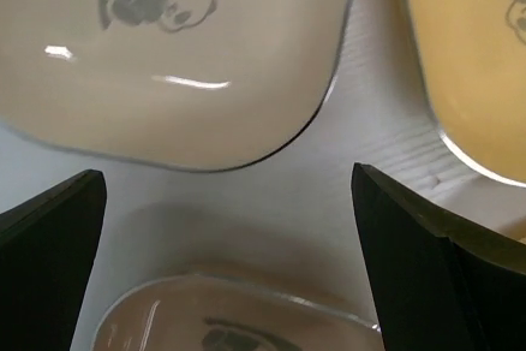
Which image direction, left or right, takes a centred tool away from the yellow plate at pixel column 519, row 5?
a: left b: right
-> a
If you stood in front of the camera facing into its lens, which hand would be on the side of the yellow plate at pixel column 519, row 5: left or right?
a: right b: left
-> b
